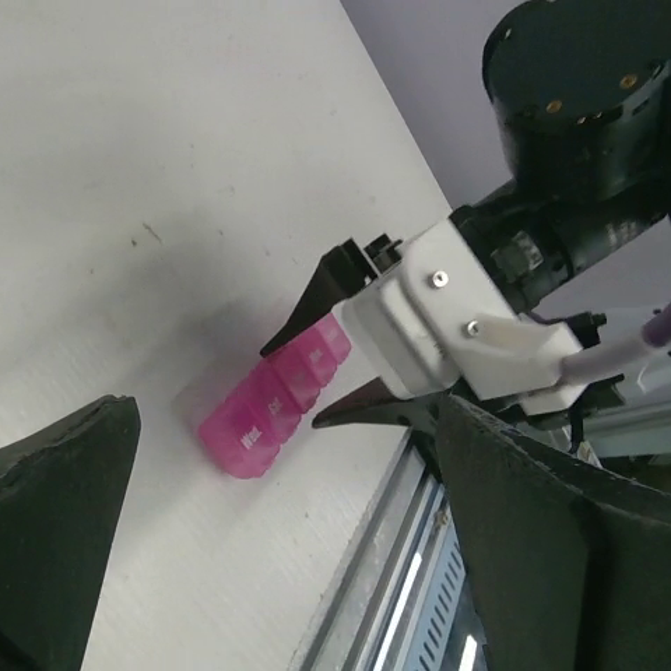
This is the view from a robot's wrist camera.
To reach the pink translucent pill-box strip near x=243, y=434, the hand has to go left.
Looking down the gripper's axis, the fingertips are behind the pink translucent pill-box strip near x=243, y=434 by 6.5 cm.
